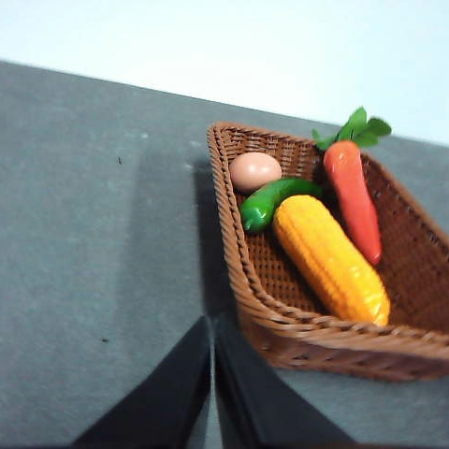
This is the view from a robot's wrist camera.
Would you say the carrot at pixel column 354, row 198 is less than 400mm from the gripper's fingertips?
Yes
Side of the corn at pixel column 332, row 259 with respect to the end effector: left or right?
From what I can see, right.
Is the arm lined up on the egg at pixel column 254, row 170, give or take 19mm?
No
How far past the fingertips, in the pointing direction, is the corn at pixel column 332, row 259 in millimeters? No need to be exact.
168mm more.
The green pepper at pixel column 273, row 200 - right of the hand or not?
Yes
Is the fingertip distance to the brown wicker basket at pixel column 430, row 282 shorter than 500mm?
Yes
